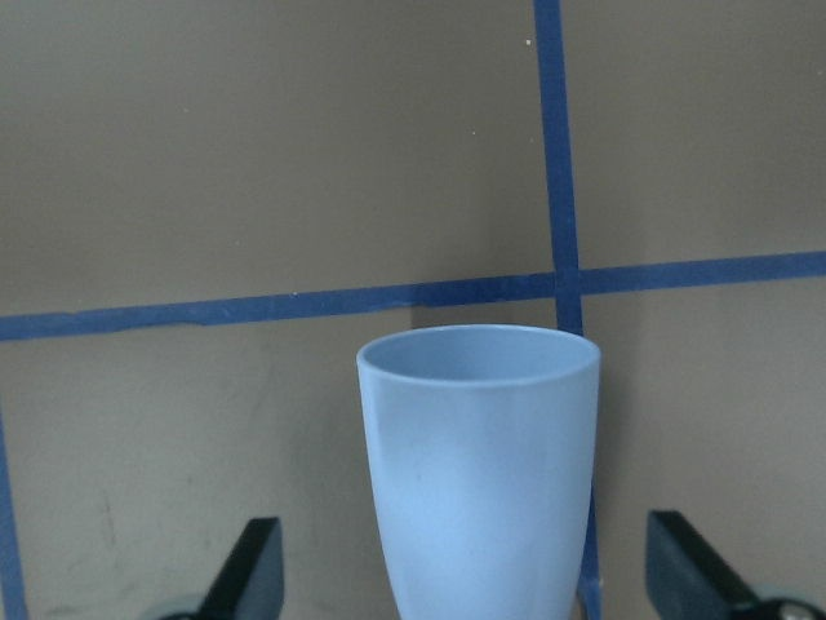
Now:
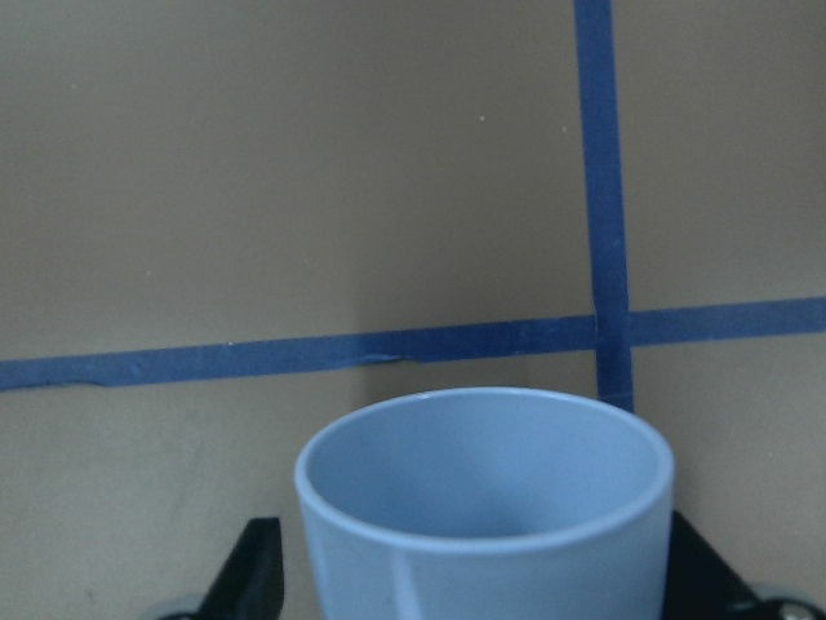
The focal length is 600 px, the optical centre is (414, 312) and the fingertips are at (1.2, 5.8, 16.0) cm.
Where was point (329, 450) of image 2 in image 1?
[374, 356]
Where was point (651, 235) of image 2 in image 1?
[593, 216]
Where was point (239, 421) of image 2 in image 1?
[299, 350]
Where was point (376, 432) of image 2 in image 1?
[405, 350]
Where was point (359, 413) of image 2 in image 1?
[392, 337]
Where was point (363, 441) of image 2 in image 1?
[396, 355]
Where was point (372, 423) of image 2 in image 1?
[402, 344]
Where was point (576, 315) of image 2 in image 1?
[541, 273]
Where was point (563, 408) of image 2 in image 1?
[531, 335]
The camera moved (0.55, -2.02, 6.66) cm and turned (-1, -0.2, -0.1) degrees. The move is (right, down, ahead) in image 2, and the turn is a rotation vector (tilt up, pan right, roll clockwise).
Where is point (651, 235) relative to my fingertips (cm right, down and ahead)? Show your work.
Match in image 1: (593, 216)
Lens distortion: small
With the camera's turn undone = (593, 216) rotated by (1, 0.2, 0.1) degrees = (596, 205)
Shift in x = 596 - 651 = -55 px
Pixels from centre = 596 - 414 = 182 px
Depth = (focal length · move right - pixels from centre · move ahead) / shift = (600 · 0.55 - 182 · 6.66) / (-55) = (330 - 1212.12) / (-55) = -882.12 / (-55) = 16.0 cm
Right of the camera = (x - centre x) · depth / focal length = (651 - 414) · 16.0 / 600 = 6.3 cm
Down from the camera = (y - centre y) · depth / focal length = (235 - 312) · 16.0 / 600 = -2.1 cm
Offset = (right, down, depth) - fingertips = (6.3, -2.1, 16.0) - (1.2, 5.8, 16.0) = (5.1, -7.9, 0.0) cm
Between the fingers? no
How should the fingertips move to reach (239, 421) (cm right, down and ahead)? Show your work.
Match in image 1: (299, 350)
Lens distortion: small
With the camera's turn undone = (299, 350) rotated by (1, 0.2, 0.1) degrees = (301, 339)
Shift in y = 339 - 421 = -82 px
Pixels from centre = 339 - 312 = 27 px
Depth = (focal length · move down - pixels from centre · move ahead) / shift = (600 · (-2.02) - 27 · 6.66) / (-82) = (-1212 - 179.82) / (-82) = -1391.82 / (-82) = 17.0 cm
Right of the camera = (x - centre x) · depth / focal length = (239 - 414) · 17.0 / 600 = -5.0 cm
Down from the camera = (y - centre y) · depth / focal length = (421 - 312) · 17.0 / 600 = 3.1 cm
Offset = (right, down, depth) - fingertips = (-5.0, 3.1, 17.0) - (1.2, 5.8, 16.0) = (-6.2, -2.7, 1.0) cm
Between the fingers? no
